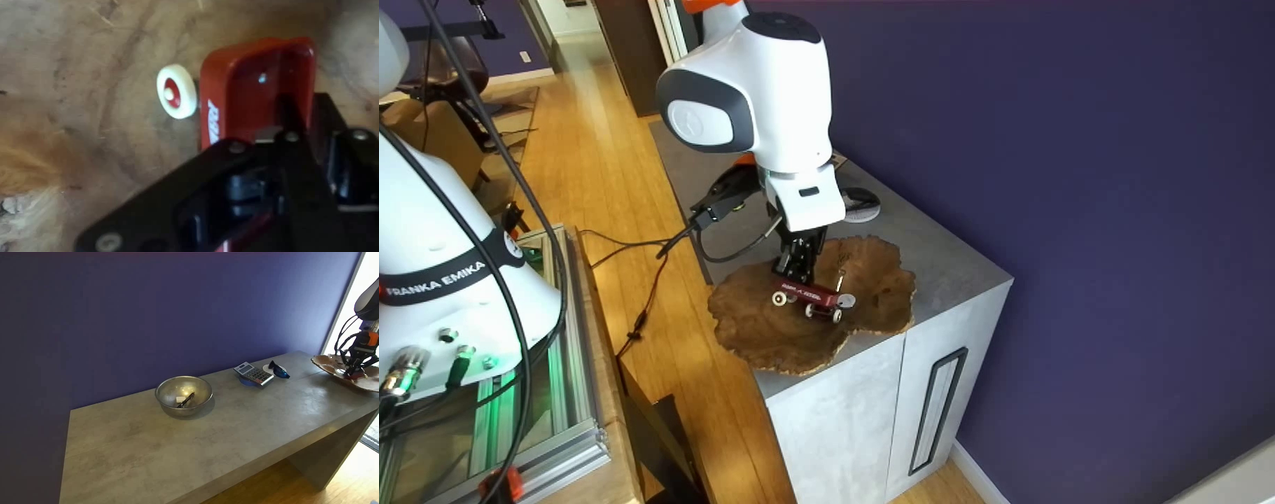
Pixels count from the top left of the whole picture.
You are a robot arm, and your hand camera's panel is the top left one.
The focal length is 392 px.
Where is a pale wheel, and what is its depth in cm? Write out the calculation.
Position in the image: (176, 91)
Edge pixels: (167, 65), (186, 117)
Apparent size = sqrt((186 - 167)^2 + (117 - 65)^2) = 55 px
Real size: about 2.5 cm
Distance from the camera = focal length * real size / apparent size = 392 * 2.5 / 55 = 17.8 cm
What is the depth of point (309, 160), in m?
0.109
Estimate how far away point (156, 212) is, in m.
0.093
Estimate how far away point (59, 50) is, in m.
0.169
